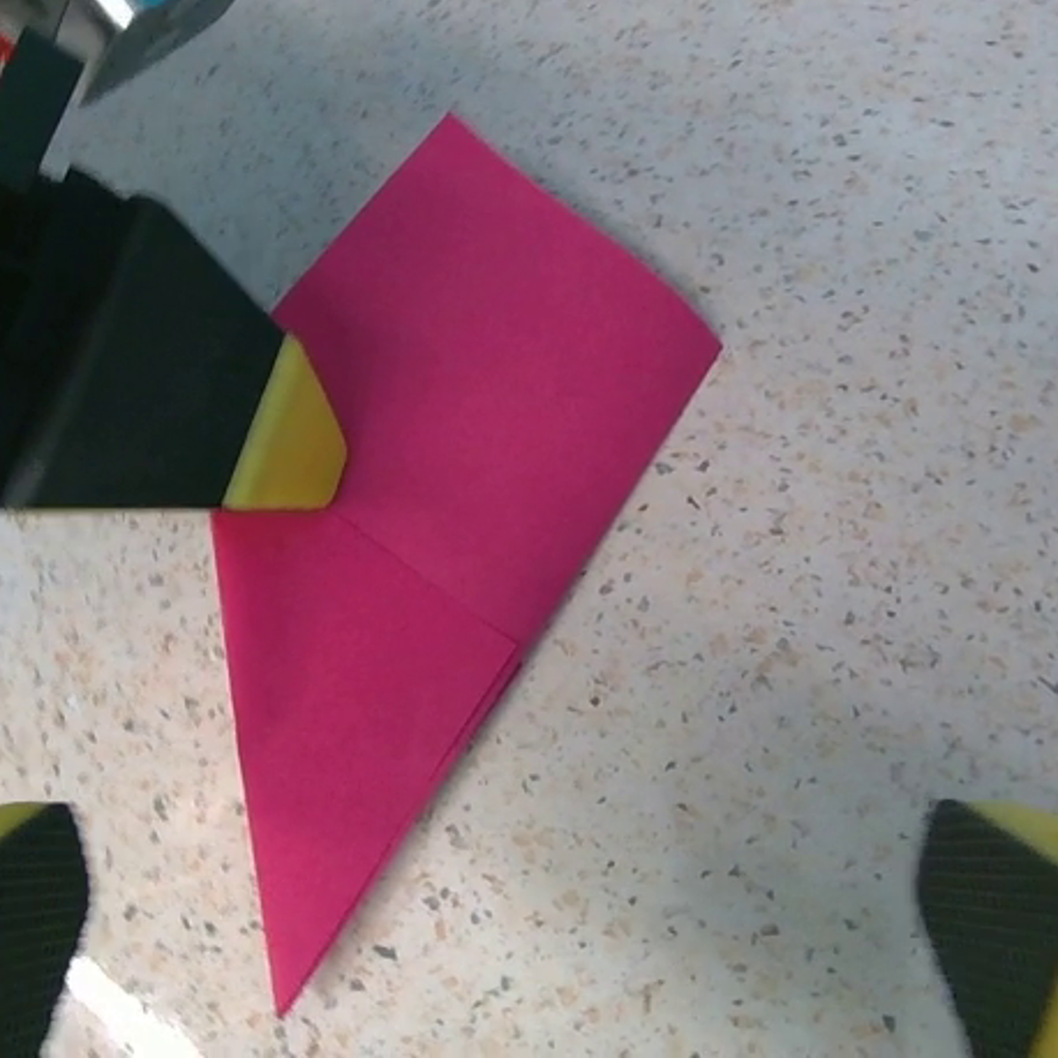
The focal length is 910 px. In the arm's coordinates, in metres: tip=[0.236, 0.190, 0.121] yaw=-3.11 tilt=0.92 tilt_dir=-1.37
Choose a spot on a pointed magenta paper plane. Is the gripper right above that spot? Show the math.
Pointed magenta paper plane: pixel (509, 366)
Where the gripper would land: (613, 895)
Offset right in the image ≈ -0.017 m
Offset up in the image ≈ 0.125 m
Image right, in the arm's axes = (cos(yaw), sin(yaw)) = (cos(-3.11), sin(-3.11)) = (-1.000, -0.032)
Image up, in the arm's axes = (-sin(yaw), cos(yaw)) = (0.032, -1.000)
Move = offset right * image right + offset up * image up = -0.017 * (-1.000, -0.032) + 0.125 * (0.032, -1.000) = (0.021, -0.124) m
Goal = tip + move = (0.236, 0.190) + (0.021, -0.124) = (0.257, 0.066) m
Distance to move = sqrt(0.021^2 + (-0.124)^2) = 0.126 m
Lined up (within 0.02 m)? 0.126 >= 0.02, so no
